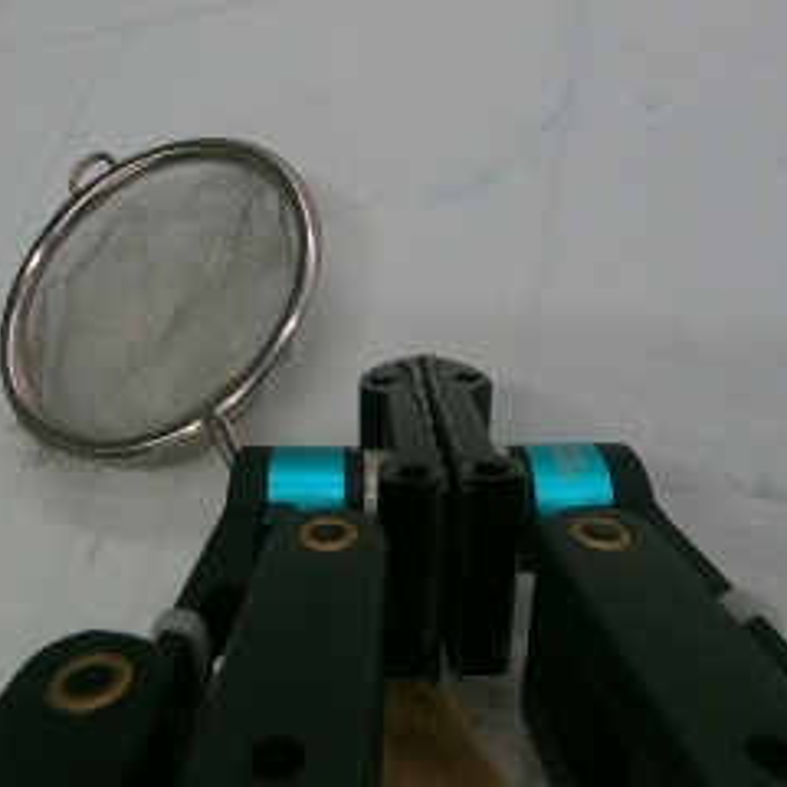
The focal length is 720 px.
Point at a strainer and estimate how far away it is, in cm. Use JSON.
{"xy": [162, 286], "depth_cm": 13.3}
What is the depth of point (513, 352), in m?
0.117
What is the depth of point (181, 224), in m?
0.139
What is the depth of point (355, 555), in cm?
6.3
